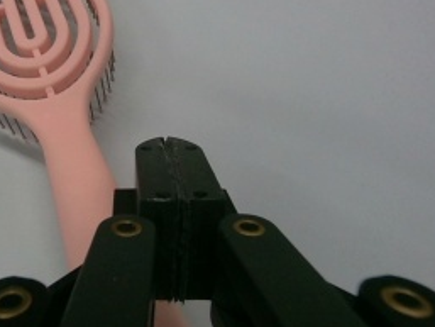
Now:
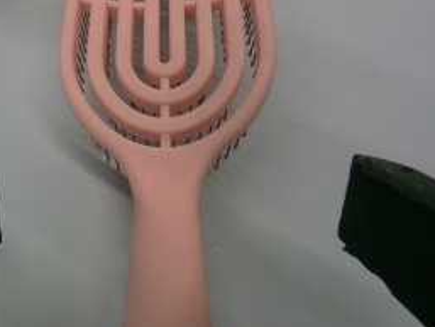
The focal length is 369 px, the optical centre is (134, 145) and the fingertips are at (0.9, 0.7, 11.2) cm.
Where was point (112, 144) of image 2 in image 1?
[7, 106]
